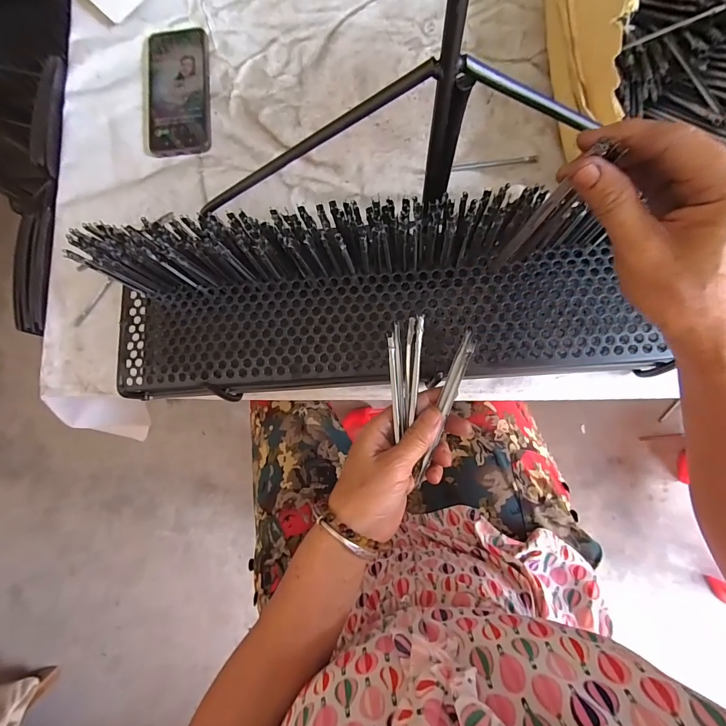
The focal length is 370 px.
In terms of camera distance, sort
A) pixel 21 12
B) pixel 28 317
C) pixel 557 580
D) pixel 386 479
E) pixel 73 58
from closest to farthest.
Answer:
pixel 386 479 < pixel 557 580 < pixel 28 317 < pixel 73 58 < pixel 21 12

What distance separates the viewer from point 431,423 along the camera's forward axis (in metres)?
0.284

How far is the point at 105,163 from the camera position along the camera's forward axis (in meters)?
0.469

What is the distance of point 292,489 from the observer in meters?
0.447

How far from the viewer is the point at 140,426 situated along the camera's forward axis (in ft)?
1.992

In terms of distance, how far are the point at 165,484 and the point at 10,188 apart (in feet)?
3.107

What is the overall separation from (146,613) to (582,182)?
1.301 m

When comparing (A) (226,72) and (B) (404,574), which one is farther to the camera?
(A) (226,72)

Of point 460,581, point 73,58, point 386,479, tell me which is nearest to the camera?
point 386,479

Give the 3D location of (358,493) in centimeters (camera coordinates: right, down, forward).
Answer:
(-0.3, 9.4, 26.2)

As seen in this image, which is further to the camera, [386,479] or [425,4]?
[425,4]

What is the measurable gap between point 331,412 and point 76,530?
3.109ft

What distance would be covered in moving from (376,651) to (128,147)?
0.611 meters

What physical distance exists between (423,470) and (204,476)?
2.779ft

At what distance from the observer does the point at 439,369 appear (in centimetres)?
32.1

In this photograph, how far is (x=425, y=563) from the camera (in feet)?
1.236

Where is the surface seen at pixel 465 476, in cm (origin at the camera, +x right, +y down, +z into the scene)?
(11.8, 13.1, 42.3)

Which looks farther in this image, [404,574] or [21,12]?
[21,12]

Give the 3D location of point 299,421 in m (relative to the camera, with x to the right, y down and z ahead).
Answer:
(-0.084, 0.078, 0.487)

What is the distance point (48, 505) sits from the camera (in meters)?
0.987

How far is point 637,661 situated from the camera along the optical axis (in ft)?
0.716

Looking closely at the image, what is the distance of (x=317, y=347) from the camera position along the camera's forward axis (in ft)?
1.080

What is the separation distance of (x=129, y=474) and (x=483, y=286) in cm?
106.4
